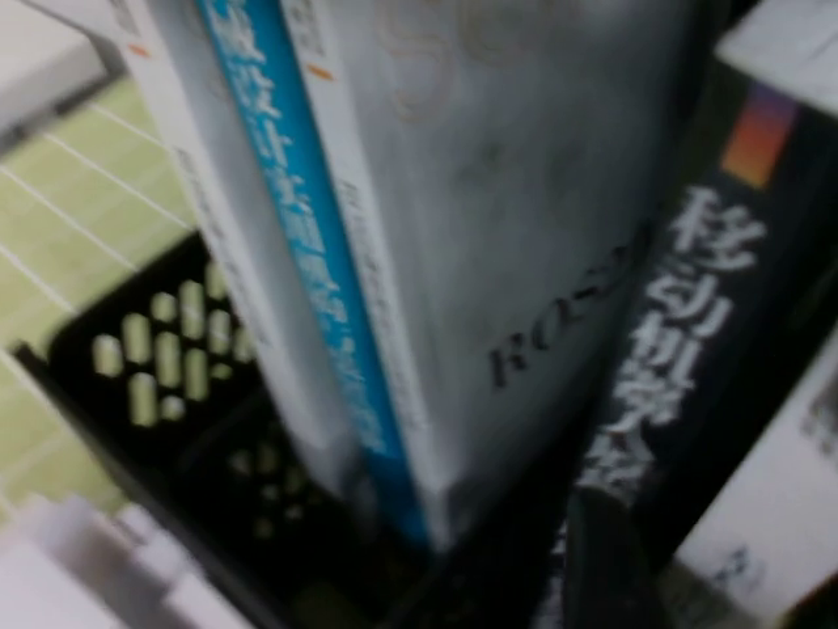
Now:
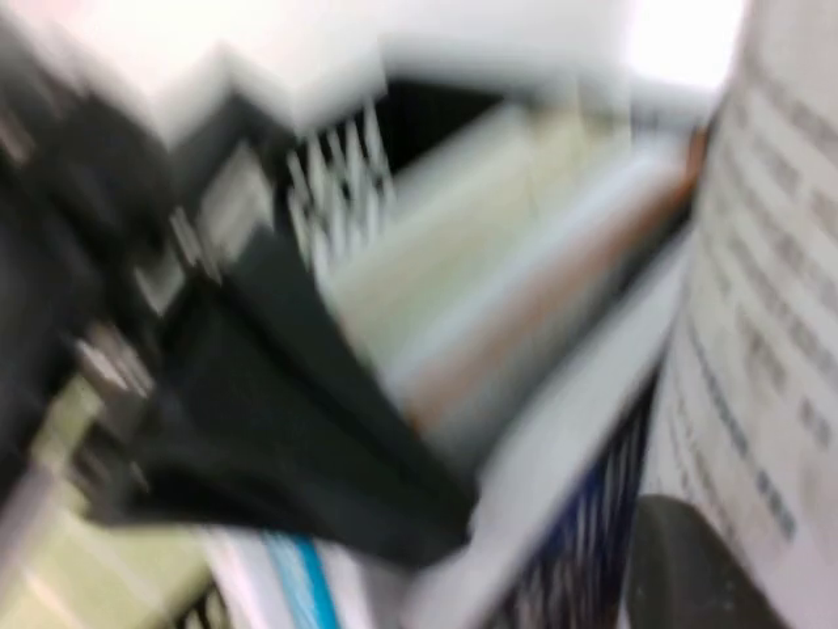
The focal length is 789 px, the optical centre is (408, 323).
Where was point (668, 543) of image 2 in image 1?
on the gripper
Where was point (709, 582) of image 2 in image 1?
on the gripper
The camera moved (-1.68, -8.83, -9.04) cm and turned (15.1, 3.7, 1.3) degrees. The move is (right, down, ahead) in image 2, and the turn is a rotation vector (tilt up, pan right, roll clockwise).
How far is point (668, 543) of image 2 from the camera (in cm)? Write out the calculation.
Match in image 1: it moves with the camera, so can't triangulate
Depth ~ 9.5 cm
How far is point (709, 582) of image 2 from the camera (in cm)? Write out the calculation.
Match in image 1: it moves with the camera, so can't triangulate
Depth ~ 8.5 cm
